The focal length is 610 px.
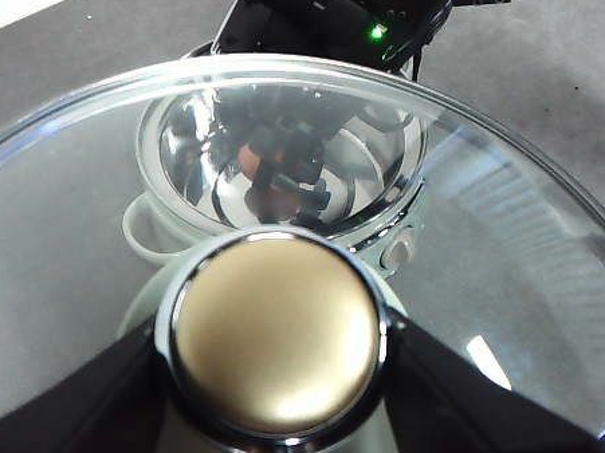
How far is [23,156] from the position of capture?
0.173 metres

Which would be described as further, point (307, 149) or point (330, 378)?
point (307, 149)

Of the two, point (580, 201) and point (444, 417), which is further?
point (580, 201)

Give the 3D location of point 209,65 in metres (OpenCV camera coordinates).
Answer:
(-0.030, -0.052, 0.193)

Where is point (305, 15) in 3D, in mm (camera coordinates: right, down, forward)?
(1, -111, 318)

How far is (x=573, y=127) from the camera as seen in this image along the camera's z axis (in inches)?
26.31

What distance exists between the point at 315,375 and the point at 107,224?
1.750 feet

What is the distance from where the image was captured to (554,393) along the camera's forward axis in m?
0.505

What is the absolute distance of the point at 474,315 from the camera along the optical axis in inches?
21.32

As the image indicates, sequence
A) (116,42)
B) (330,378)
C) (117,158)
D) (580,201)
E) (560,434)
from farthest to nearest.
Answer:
(116,42) → (117,158) → (580,201) → (330,378) → (560,434)

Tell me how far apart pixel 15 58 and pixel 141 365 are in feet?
2.486

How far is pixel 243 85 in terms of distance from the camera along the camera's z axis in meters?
0.209

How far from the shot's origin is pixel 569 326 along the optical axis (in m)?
0.536

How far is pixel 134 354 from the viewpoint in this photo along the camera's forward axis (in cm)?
10.6

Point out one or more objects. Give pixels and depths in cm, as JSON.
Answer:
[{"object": "lid", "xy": [38, 287], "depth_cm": 56.2}]

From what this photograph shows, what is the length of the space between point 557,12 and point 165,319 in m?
0.801

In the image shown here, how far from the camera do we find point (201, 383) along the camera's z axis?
102 mm

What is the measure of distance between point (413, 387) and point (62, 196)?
0.580 m
